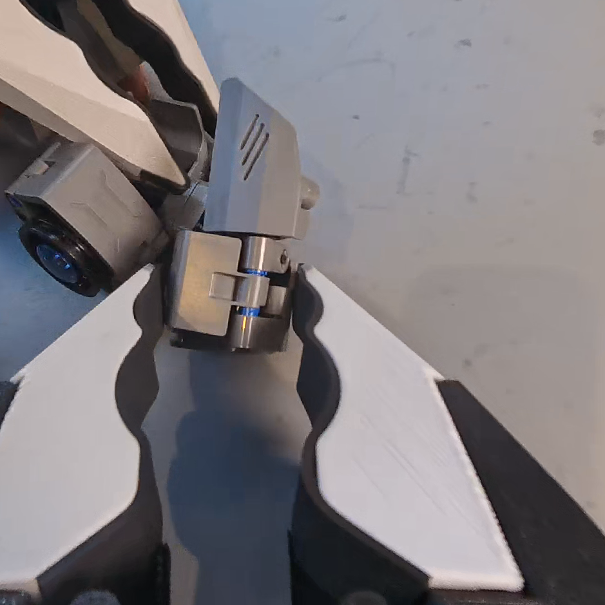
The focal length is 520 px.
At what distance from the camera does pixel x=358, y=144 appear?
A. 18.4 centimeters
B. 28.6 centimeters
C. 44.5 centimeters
A
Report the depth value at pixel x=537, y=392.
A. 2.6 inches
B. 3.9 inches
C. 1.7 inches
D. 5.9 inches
D
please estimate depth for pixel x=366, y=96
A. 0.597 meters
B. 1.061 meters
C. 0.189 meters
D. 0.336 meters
C
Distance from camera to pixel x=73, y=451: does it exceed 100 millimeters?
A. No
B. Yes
A
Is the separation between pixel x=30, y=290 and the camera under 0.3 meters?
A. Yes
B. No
A
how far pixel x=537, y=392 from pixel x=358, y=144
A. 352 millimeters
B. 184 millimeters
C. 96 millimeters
C
